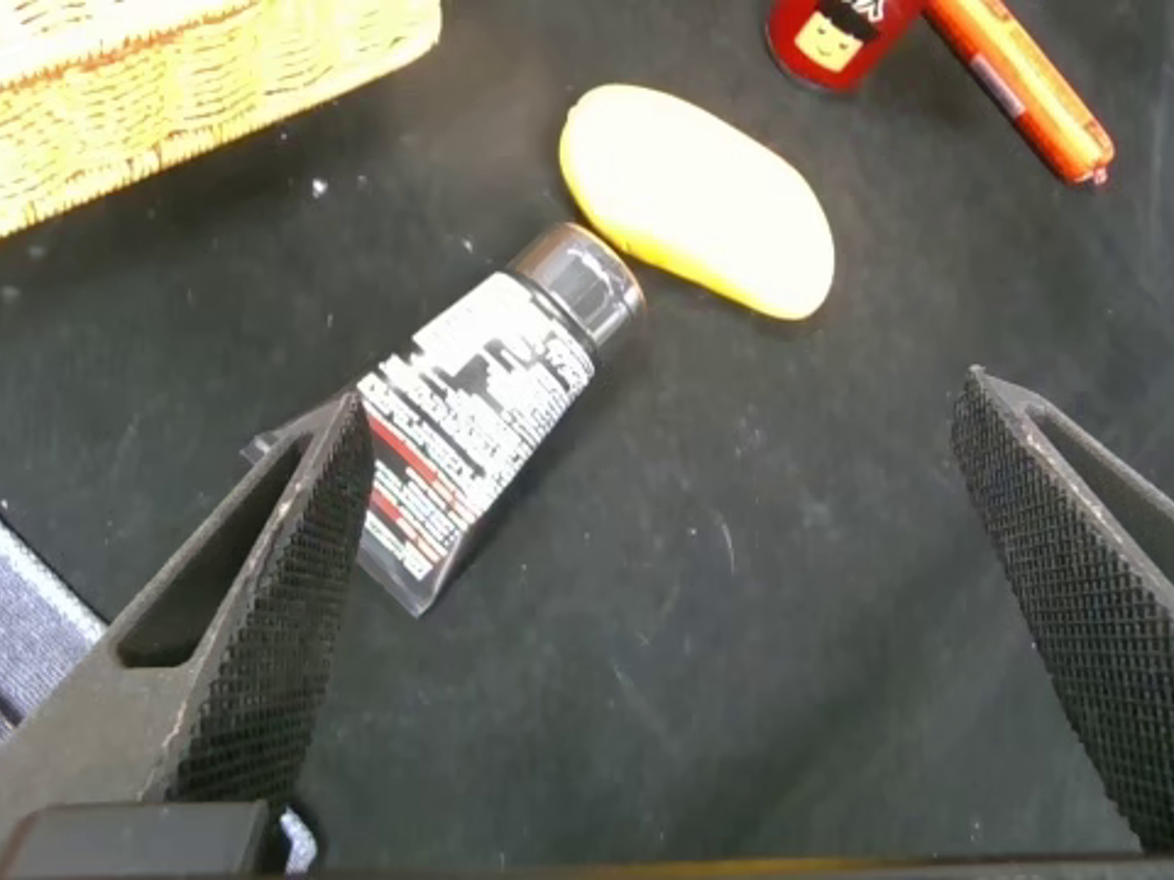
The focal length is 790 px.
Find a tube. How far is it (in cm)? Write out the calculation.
Location: (470, 394)
Edge pixels: (401, 351), (534, 447)
Size in the image = sqrt((534 - 401)^2 + (447 - 351)^2) = 164 px
Physical size ≈ 5.3 cm
Distance from the camera = focal length * physical size / size in the image = 790 * 5.3 / 164 = 25.5 cm
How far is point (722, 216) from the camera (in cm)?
29.6
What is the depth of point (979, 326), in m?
0.377
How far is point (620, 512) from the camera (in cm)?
28.7
